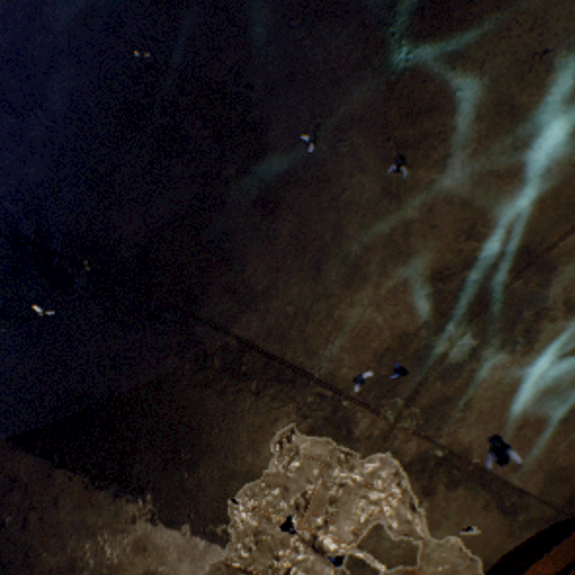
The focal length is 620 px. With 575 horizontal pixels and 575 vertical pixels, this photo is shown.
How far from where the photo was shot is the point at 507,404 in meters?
3.59

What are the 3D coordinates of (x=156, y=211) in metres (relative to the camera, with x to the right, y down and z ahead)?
(-0.60, -0.33, 2.86)

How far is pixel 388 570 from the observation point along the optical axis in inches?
135

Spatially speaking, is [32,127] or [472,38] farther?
[32,127]

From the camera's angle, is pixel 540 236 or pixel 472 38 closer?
pixel 472 38

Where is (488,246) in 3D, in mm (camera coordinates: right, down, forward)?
(910, -158, 3146)

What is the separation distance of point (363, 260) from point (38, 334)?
1561 millimetres

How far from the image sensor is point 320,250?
299cm

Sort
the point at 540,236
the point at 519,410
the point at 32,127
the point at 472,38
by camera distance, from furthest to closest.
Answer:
the point at 519,410 → the point at 540,236 → the point at 32,127 → the point at 472,38

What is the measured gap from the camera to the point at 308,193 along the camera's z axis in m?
2.87

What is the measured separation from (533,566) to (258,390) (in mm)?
2013

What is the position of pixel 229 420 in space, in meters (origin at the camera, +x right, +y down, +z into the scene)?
(-0.29, 0.65, 2.98)

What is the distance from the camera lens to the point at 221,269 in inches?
114

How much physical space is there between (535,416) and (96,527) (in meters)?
2.50

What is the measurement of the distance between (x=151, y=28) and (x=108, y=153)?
516mm

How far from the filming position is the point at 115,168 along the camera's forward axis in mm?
2825

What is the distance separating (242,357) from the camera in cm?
299

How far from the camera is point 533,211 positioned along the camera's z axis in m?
3.07

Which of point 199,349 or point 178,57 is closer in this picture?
point 178,57

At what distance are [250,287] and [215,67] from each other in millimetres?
918

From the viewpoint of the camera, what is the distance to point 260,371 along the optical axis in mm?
3037

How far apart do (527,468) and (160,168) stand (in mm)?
2701

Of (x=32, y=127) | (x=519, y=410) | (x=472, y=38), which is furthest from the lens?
(x=519, y=410)
